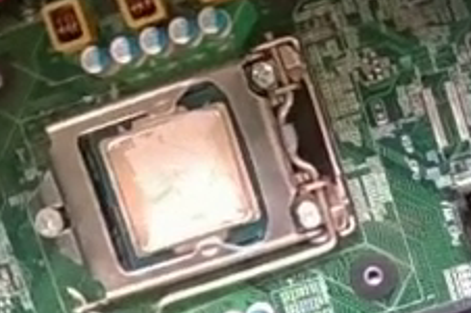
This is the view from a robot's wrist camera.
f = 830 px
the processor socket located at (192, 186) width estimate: 51 millimeters
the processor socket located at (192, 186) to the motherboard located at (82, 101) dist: 35 millimeters
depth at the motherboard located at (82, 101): 203 millimeters
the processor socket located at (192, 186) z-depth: 200 millimeters
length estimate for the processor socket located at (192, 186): 73 millimeters
